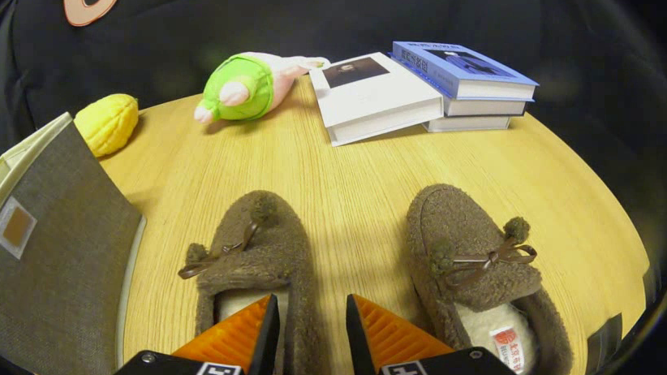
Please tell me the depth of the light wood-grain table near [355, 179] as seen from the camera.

30.5 cm

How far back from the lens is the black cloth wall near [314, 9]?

51.7 cm

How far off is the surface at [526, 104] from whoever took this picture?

32.1 cm

